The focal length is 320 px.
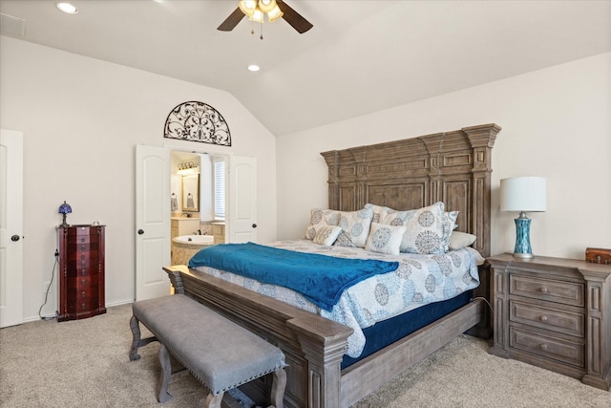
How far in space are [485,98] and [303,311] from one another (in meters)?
2.87

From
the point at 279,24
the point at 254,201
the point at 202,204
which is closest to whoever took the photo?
the point at 279,24

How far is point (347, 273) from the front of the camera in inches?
72.6

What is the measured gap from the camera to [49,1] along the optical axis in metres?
2.83

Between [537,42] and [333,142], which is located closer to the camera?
[537,42]

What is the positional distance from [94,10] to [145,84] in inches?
53.0

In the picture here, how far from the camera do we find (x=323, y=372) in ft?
4.90

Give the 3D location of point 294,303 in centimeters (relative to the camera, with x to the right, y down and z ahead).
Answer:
(-7, 60, 190)

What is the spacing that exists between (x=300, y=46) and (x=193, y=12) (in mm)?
1167

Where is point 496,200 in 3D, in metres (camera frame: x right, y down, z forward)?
(1.89, -0.04, 3.14)

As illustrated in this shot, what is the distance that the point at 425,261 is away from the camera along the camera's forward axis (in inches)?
97.3

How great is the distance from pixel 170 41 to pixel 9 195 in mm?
2355

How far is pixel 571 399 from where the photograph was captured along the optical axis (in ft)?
6.64

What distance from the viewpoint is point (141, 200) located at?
4.15 m

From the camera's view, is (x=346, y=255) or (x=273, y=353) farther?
(x=346, y=255)

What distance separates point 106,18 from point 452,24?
10.7ft

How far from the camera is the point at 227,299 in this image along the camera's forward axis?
2.29 meters

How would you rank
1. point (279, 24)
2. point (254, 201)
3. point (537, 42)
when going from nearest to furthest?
point (537, 42), point (279, 24), point (254, 201)

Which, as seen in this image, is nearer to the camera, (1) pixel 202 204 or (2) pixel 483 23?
(2) pixel 483 23

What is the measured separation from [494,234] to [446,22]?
2.05 metres

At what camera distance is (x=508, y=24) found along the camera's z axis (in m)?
2.64

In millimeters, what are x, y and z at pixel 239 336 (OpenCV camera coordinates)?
(-367, 733, 1753)

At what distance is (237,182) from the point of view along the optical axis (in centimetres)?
512
